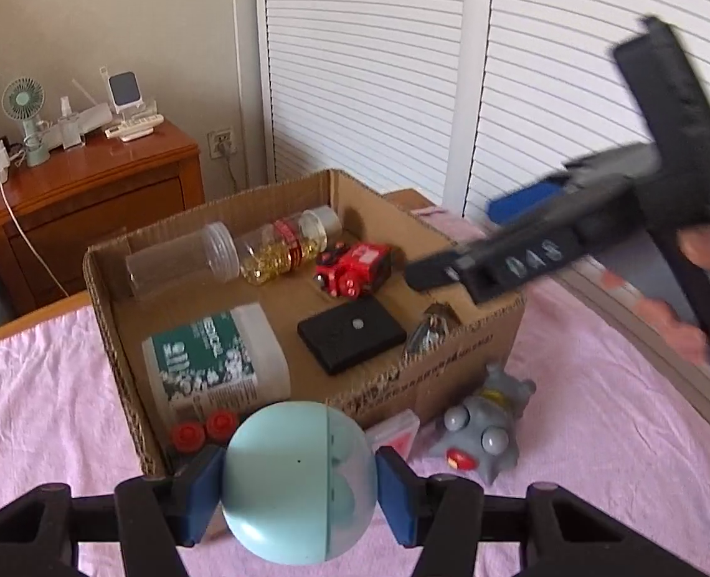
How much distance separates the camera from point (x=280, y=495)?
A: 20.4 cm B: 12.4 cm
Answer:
B
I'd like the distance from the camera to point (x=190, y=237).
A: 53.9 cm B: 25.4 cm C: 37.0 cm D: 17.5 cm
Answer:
C
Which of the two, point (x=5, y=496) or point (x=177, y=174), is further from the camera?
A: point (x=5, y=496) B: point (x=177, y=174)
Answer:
B
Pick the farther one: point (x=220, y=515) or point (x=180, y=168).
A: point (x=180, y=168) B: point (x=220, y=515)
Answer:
A
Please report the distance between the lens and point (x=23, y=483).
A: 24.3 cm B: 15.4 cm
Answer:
A
